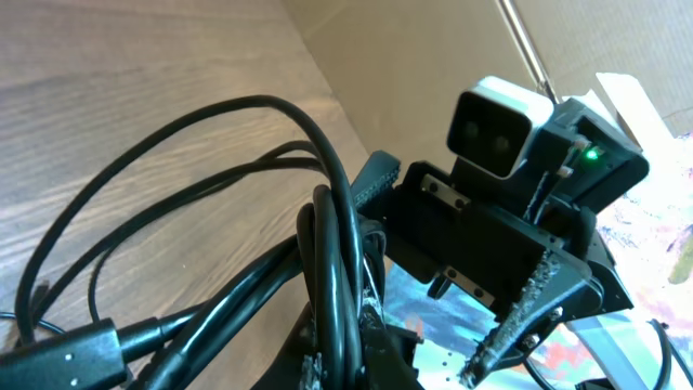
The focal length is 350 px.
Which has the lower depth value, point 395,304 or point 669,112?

point 669,112

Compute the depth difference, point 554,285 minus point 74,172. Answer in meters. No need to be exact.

-0.21

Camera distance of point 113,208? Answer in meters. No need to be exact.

0.39

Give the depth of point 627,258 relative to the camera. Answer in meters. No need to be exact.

0.81

